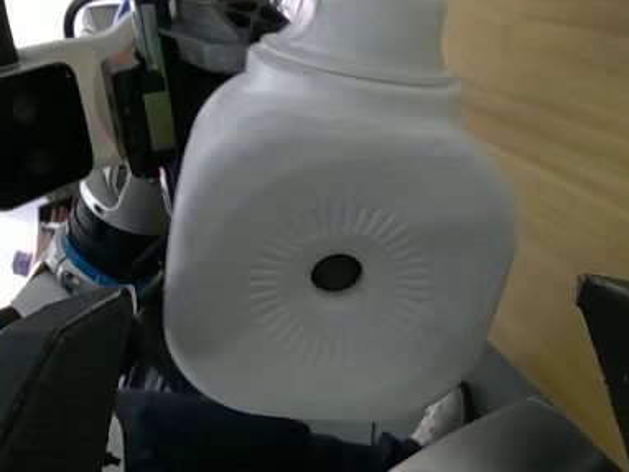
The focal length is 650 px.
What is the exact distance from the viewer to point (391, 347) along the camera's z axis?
0.113 meters

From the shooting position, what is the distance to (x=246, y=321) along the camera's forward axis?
4.28 inches

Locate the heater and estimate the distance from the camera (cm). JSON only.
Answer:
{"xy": [336, 277], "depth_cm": 10.7}

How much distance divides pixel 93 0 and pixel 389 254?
244mm

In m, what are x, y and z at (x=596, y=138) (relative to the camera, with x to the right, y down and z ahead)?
(0.146, -0.050, 0.334)

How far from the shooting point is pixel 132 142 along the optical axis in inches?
8.04

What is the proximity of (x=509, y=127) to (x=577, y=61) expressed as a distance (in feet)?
0.183

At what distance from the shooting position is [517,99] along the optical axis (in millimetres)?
394

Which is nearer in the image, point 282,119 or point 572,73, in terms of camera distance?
point 282,119

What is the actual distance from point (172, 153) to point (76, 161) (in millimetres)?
33

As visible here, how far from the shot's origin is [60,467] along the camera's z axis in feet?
0.236

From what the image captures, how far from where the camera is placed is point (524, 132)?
1.254 feet

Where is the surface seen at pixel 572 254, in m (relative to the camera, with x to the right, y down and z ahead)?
(0.133, 0.009, 0.333)

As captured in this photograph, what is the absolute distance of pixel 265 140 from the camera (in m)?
0.091

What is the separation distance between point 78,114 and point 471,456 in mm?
362

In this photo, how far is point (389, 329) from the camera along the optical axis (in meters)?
0.111

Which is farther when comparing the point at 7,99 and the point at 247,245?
the point at 7,99

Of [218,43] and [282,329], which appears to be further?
[218,43]
